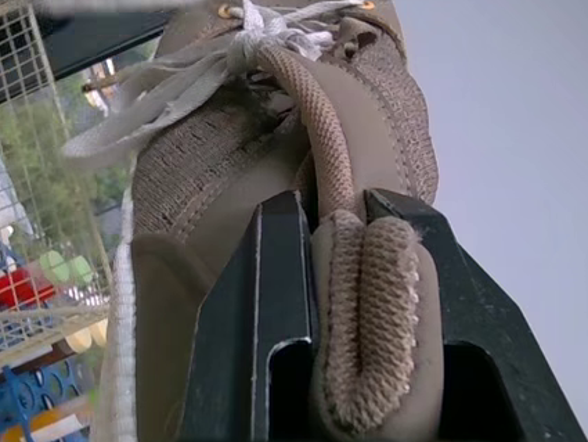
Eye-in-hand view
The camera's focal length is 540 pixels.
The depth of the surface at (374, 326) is 2.5 inches.
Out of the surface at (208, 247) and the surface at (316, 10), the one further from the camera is the surface at (316, 10).
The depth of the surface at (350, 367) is 2.4 inches.
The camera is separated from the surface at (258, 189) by 4.3 inches.
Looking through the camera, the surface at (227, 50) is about 5.0 inches away.
